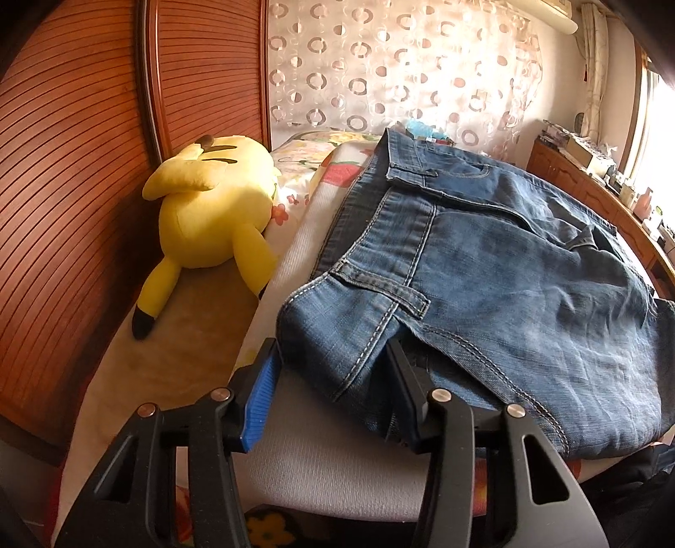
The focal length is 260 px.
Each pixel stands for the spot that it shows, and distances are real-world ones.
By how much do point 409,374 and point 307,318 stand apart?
52mm

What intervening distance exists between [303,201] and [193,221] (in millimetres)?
298

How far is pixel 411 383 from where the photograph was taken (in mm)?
82

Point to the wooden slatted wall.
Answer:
[63,190]

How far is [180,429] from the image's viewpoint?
0.061 m

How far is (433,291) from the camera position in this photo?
141 millimetres

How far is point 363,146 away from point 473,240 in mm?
268

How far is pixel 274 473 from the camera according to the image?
0.088 meters

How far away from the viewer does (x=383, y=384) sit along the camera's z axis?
102 millimetres

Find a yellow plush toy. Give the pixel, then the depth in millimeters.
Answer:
(211,202), 366 millimeters

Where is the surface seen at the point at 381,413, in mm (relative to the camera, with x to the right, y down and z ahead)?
(21, 53, 96)

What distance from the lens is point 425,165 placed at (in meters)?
0.298

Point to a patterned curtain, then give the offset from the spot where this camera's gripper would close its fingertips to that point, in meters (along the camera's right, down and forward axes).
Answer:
[401,76], offset (0.520, -1.570, 1.296)

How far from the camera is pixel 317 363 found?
0.108 m

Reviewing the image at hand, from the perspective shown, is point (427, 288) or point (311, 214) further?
point (311, 214)

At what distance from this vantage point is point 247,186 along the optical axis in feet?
1.456

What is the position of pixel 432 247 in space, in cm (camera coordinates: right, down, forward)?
(6.7, -2.4, 16.2)

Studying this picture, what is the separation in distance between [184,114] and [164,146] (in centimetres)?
12.4

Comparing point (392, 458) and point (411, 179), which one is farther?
point (411, 179)

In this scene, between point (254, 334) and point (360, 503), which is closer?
point (360, 503)
